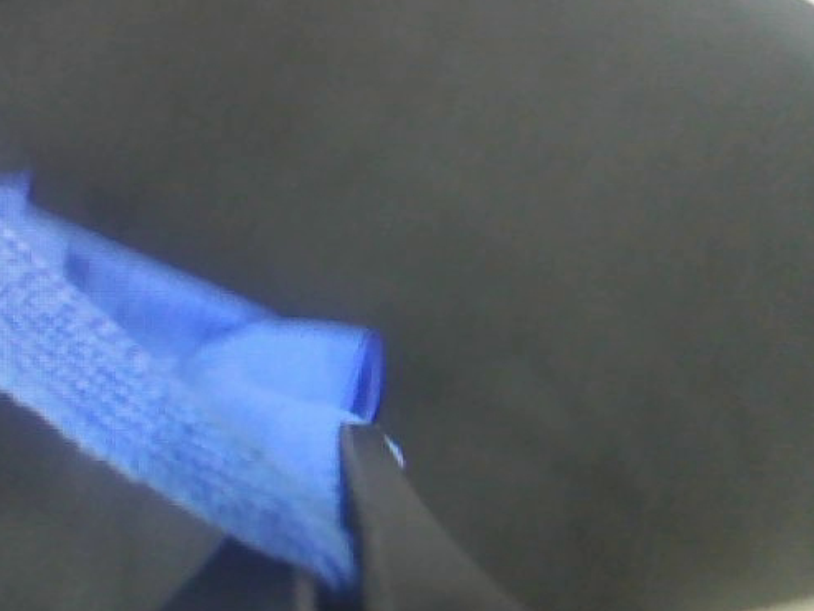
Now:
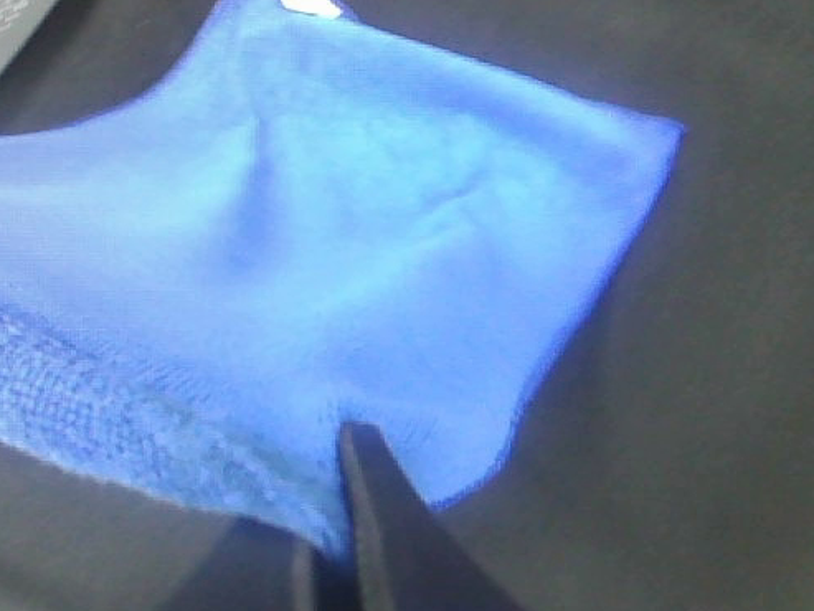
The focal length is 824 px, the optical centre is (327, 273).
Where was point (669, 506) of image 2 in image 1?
out of view
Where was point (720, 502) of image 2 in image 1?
out of view
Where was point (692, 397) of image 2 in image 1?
out of view
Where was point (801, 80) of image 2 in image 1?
[468, 442]
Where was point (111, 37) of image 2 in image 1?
out of view
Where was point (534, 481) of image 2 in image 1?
out of view
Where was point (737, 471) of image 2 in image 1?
out of view
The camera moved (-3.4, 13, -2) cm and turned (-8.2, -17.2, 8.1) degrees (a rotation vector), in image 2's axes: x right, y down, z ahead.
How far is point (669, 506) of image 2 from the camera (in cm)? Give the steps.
In image 1: out of view, so can't triangulate
Depth by eye ~ 45.8 cm
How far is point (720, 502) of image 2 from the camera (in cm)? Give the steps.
In image 1: out of view, so can't triangulate
Depth by eye ~ 45.4 cm
